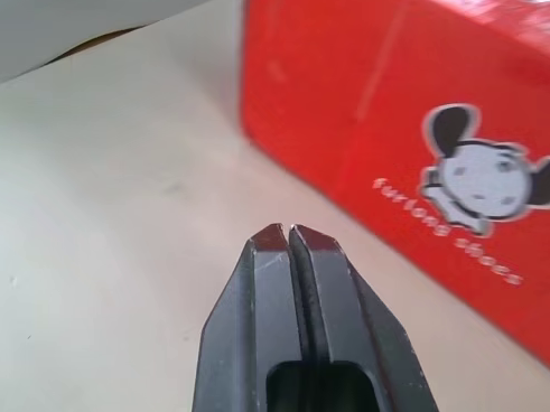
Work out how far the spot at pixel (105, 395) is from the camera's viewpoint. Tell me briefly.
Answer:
Estimated at 12.3 cm.
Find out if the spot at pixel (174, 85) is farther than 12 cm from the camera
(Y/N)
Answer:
Y
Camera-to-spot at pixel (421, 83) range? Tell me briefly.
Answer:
13.9 cm or so.
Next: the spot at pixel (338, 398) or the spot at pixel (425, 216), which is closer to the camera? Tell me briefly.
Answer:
The spot at pixel (338, 398) is nearer.
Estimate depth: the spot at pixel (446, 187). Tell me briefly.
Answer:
14.9 cm.
